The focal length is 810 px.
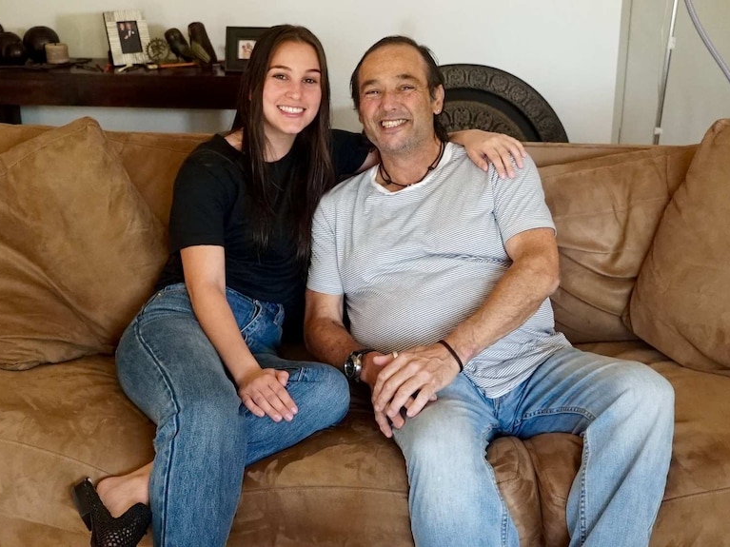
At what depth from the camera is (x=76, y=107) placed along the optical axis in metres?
3.50

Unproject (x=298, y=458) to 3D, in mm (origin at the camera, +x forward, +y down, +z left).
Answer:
(1505, 343, 124)

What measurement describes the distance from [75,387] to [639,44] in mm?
2633

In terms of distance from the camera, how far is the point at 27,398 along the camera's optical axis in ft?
5.27

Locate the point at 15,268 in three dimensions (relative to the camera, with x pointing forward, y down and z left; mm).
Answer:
(1789, -10, 766)

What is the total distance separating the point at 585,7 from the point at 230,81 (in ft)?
4.83

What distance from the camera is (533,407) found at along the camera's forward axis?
1.62m

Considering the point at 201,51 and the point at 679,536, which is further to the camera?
the point at 201,51

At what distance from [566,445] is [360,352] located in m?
0.45

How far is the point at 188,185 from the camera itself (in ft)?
5.58

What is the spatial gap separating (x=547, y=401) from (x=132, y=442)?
2.64 feet

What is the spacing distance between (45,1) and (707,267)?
2.83m

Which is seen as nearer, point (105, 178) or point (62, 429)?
point (62, 429)

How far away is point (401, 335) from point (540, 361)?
11.7 inches

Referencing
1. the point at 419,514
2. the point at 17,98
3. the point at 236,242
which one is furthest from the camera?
the point at 17,98

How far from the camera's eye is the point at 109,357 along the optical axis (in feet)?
6.20

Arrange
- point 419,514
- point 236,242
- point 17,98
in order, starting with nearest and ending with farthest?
point 419,514 → point 236,242 → point 17,98

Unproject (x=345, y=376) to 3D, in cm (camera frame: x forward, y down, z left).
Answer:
(171, 22, 4)

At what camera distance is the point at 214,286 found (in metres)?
1.66

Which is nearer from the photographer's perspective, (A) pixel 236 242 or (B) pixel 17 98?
(A) pixel 236 242

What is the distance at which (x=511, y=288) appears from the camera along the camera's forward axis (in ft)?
5.37

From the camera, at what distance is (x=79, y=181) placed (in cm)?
181

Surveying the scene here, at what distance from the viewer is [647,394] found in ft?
4.85
